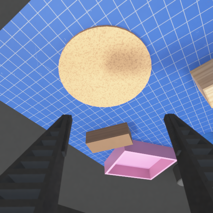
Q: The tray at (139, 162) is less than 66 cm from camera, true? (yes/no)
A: yes
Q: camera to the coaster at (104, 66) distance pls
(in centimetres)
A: 17.3 cm or so.
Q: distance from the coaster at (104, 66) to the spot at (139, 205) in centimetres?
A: Around 53.6 cm.
